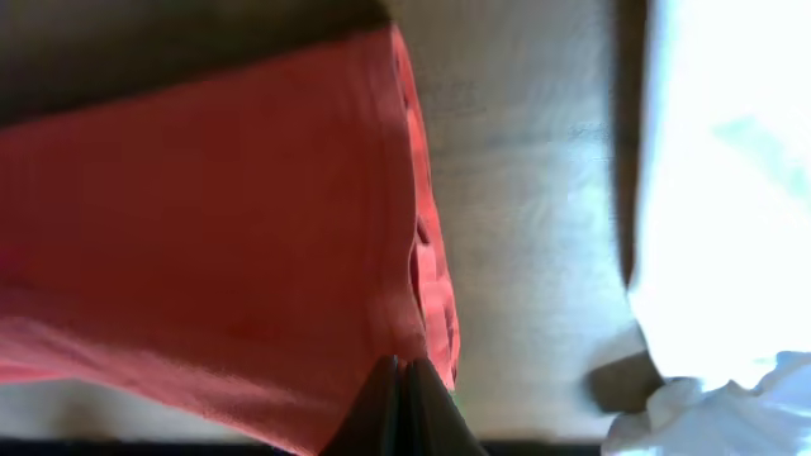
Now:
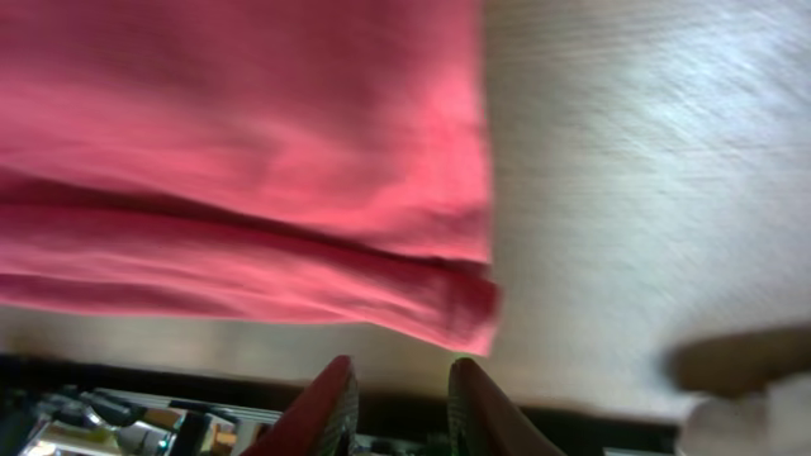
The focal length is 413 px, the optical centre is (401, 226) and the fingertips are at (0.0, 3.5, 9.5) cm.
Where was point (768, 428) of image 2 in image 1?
[649, 428]
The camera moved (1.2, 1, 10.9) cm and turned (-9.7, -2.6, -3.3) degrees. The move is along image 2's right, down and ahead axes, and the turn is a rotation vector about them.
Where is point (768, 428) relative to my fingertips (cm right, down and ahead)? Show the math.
Match in image 1: (649, 428)
Lens distortion: small
With the camera's turn undone = (649, 428) rotated by (9.7, 2.6, 3.3) degrees = (647, 365)
Parallax in x = 647 - 768 = -121 px
Pixels from centre = 647 - 401 = 246 px
Depth = (focal length * move right - pixels from centre * move ahead) / parallax = (413 * 1.2 - 246 * 10.9) / (-121) = (495.6 - 2681.4) / (-121) = -2185.8 / (-121) = 18.1 cm
Right of the camera ~ 16.3 cm
Down from the camera ~ 8.9 cm
Offset = (right, down, depth) - fingertips = (16.3, 8.9, 18.1) - (0.0, 3.5, 9.5) = (16.3, 5.4, 8.6) cm
Between the fingers? no
